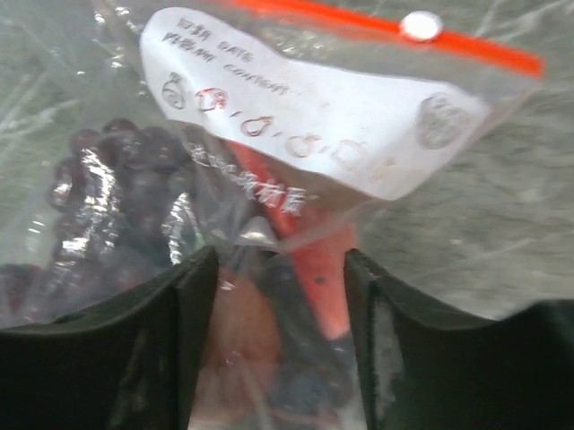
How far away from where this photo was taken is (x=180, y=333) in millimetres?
99

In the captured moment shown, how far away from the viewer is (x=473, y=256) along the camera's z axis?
0.221 m

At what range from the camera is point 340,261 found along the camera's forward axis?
17.9 cm

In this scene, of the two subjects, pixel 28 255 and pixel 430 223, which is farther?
pixel 28 255

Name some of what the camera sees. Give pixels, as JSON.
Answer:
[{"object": "white label", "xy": [305, 107]}]

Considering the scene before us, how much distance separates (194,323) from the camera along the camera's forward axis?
0.371 ft

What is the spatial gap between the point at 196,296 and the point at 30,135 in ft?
0.833

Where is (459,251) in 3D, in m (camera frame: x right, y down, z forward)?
(0.105, 0.025, 0.223)

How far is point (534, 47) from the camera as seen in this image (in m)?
0.255

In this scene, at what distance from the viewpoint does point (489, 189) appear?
231 millimetres

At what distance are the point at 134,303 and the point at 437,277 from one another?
0.615 feet

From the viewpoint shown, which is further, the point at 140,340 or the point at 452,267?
the point at 452,267

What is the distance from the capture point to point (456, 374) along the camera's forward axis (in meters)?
0.054

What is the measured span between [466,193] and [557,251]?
0.208ft

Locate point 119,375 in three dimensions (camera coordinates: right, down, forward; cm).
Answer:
(-3.2, 3.0, 6.5)

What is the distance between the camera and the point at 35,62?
0.295m

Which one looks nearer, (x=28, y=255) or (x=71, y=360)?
(x=71, y=360)

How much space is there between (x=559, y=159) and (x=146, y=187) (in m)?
0.258
